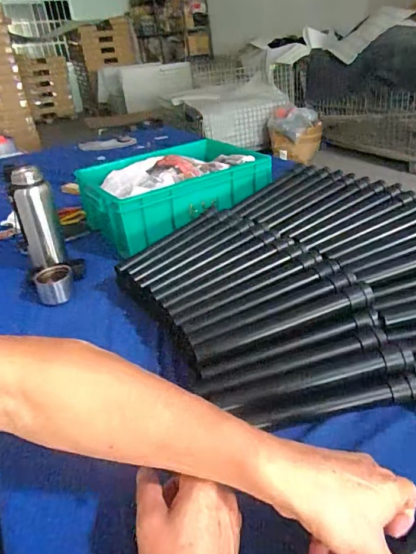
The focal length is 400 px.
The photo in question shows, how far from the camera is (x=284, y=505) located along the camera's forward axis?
31.8 cm

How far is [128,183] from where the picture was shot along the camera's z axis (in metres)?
0.965

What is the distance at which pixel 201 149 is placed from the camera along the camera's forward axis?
1081 mm

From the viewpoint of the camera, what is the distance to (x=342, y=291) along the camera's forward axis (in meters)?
0.538

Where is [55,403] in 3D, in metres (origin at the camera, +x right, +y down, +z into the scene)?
(-0.116, 0.094, 0.339)

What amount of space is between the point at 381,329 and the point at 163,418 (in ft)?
1.037

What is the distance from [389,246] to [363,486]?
384mm

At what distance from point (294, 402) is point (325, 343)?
0.289 ft

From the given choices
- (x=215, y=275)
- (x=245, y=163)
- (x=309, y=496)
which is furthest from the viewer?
(x=245, y=163)

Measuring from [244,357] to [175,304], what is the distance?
5.48 inches

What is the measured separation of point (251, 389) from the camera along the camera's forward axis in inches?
19.05

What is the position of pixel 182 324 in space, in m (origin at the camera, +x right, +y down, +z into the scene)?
(-0.032, 0.059, 0.565)

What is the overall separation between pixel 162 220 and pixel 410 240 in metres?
0.491

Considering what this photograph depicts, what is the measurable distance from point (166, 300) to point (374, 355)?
29.8 centimetres

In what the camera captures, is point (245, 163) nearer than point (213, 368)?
No

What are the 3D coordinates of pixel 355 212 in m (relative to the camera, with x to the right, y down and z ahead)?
(0.271, -0.120, 0.702)

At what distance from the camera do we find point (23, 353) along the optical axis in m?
0.341

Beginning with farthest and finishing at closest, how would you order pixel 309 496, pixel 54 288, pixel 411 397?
pixel 54 288 → pixel 411 397 → pixel 309 496

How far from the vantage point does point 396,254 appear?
0.586 metres

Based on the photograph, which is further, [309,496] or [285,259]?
[285,259]

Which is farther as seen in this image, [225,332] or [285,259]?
[285,259]

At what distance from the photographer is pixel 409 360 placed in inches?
18.75

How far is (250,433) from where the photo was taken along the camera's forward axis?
333 millimetres
